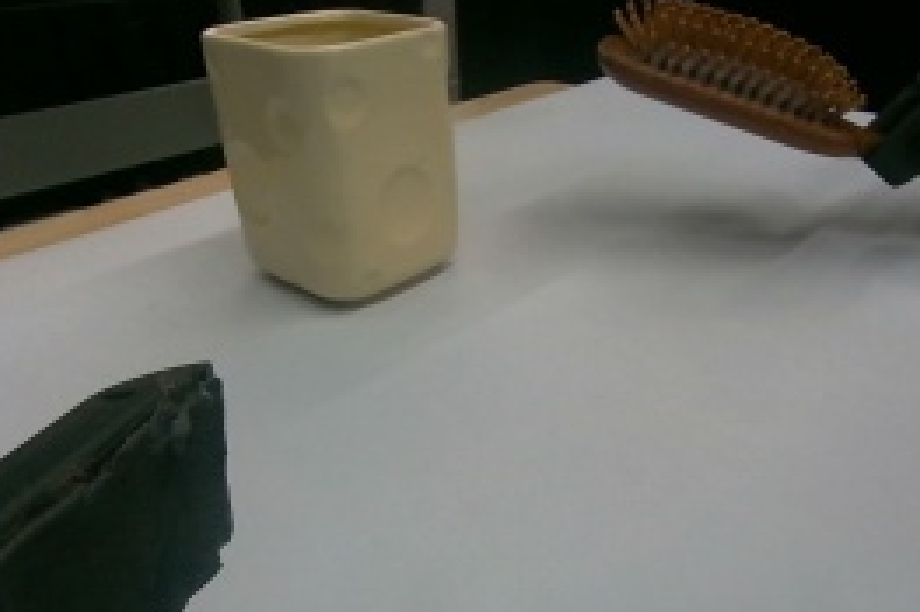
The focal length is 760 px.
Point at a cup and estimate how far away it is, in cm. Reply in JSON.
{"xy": [330, 78], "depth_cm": 28.3}
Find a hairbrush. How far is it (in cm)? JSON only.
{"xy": [704, 61], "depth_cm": 34.9}
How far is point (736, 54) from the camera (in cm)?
35.3
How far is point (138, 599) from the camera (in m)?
0.07
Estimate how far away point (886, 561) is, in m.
0.21
